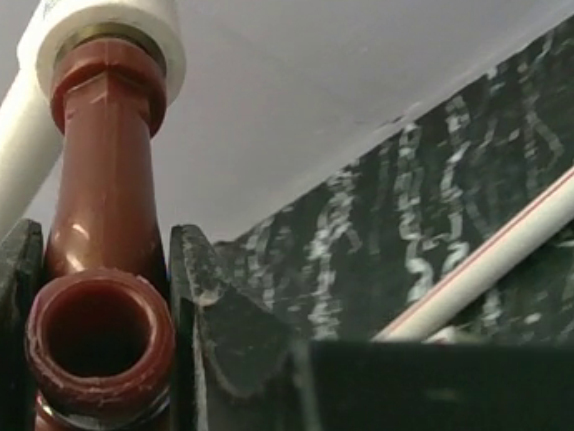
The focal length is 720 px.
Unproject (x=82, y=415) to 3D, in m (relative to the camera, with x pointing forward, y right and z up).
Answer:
(0.097, -0.028, -0.027)

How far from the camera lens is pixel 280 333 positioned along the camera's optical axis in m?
0.092

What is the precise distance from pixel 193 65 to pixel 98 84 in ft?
2.028

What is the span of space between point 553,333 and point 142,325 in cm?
46.2

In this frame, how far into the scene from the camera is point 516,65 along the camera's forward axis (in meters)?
0.666

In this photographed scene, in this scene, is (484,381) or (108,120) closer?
(484,381)

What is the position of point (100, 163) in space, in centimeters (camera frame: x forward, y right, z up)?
(13.0, -3.5, 0.9)

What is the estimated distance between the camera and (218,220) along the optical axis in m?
1.000

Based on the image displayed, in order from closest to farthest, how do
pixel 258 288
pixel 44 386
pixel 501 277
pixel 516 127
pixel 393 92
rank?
pixel 44 386
pixel 501 277
pixel 516 127
pixel 393 92
pixel 258 288

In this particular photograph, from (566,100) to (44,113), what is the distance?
1.604ft

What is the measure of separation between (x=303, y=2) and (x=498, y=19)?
16.9 cm

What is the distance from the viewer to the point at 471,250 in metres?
0.617

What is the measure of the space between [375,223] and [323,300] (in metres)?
0.094

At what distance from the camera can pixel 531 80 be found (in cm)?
64.2

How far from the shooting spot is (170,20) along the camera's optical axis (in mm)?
167

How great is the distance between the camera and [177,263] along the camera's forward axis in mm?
118

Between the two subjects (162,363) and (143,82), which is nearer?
(162,363)

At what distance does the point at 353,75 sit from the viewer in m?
0.736

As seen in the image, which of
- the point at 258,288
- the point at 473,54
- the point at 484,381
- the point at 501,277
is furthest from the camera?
the point at 258,288

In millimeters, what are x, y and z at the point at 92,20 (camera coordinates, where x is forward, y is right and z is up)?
(160, -45, 45)

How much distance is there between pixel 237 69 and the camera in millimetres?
750

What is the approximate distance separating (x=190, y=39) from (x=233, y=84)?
73mm
